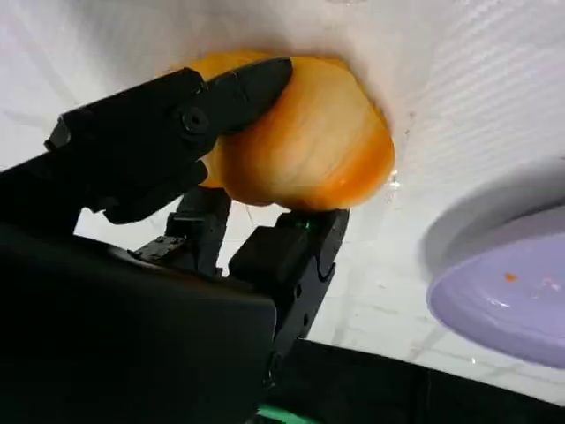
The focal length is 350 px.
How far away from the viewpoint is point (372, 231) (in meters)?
0.212

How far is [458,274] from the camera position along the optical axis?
0.679ft

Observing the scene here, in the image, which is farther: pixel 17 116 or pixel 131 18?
pixel 17 116

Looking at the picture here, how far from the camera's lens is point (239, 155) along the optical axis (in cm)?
11.6

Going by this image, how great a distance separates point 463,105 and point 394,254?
0.400 ft

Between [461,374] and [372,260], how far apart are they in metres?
0.288

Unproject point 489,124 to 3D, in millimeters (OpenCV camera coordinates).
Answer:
(77, -34, 127)

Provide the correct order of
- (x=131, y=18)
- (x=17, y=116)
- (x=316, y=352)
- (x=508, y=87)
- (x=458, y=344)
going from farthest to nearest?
(x=316, y=352) → (x=458, y=344) → (x=17, y=116) → (x=131, y=18) → (x=508, y=87)

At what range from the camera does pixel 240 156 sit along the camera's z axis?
0.379 ft

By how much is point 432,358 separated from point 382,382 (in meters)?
0.354

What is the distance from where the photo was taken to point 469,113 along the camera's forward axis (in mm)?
126

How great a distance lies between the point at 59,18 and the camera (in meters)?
0.149

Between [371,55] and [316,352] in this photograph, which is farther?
[316,352]

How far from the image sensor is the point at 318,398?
697mm

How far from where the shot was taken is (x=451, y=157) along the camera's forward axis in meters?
0.145

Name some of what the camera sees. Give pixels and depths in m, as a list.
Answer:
- plate (503, 275): 0.201 m

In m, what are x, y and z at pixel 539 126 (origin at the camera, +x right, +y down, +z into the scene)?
(0.091, -0.032, 0.122)
